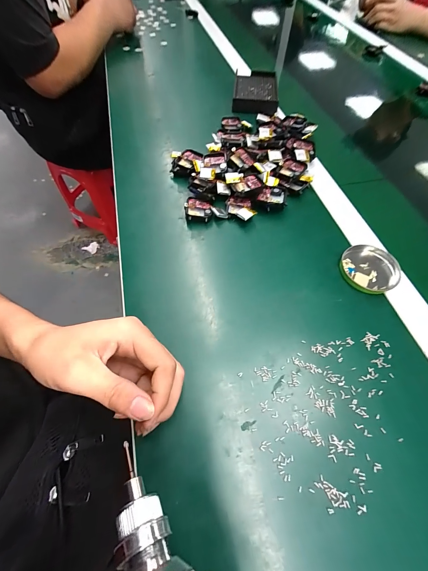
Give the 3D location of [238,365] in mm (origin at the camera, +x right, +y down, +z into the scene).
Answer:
(25, 80, 246)

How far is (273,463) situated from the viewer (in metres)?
0.206

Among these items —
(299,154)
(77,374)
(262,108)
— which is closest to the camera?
(77,374)

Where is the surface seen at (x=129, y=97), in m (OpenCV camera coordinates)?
(-0.246, -0.548, 0.711)

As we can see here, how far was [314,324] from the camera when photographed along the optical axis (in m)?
0.268

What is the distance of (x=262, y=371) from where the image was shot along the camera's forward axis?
9.54 inches

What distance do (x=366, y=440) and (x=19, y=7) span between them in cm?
83.4

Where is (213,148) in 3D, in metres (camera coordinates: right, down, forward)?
(0.000, -0.221, 0.395)

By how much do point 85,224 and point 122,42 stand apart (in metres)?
0.754

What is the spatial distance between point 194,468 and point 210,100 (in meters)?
0.871

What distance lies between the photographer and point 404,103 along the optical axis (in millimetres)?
1067

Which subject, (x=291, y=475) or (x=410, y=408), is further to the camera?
(x=410, y=408)

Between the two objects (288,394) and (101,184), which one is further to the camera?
(101,184)

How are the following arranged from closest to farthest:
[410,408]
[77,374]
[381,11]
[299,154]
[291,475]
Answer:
[77,374] → [291,475] → [410,408] → [299,154] → [381,11]

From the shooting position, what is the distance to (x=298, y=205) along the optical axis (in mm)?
360

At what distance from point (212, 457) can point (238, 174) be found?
1.121ft

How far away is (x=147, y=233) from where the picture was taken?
13.14 inches

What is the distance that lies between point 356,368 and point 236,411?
128 millimetres

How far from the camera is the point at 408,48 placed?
0.816 m

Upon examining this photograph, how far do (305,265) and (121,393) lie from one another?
254 mm

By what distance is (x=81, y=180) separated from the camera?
953 millimetres

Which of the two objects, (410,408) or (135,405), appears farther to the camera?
(410,408)

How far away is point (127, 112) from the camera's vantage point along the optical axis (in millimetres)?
747
